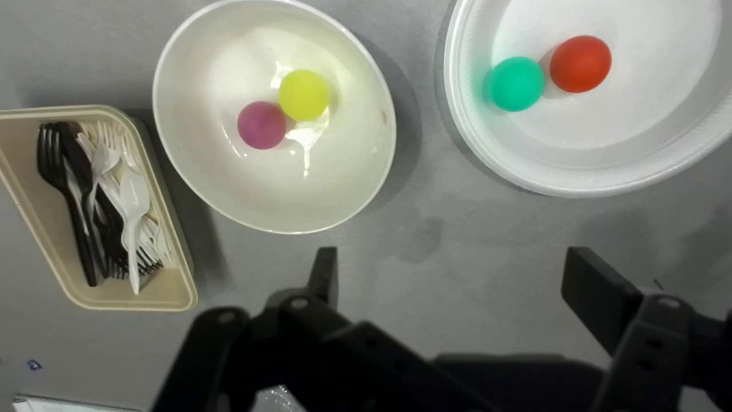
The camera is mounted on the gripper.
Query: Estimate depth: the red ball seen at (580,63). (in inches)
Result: 11.5 in from the camera.
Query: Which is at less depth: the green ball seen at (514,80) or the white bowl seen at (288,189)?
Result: It looks like the green ball is nearer.
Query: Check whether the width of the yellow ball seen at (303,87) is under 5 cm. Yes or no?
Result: Yes.
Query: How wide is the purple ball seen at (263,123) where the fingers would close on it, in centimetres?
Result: It measures about 4.0 cm.
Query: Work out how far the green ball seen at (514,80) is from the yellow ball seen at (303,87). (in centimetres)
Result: The distance is about 15.6 cm.
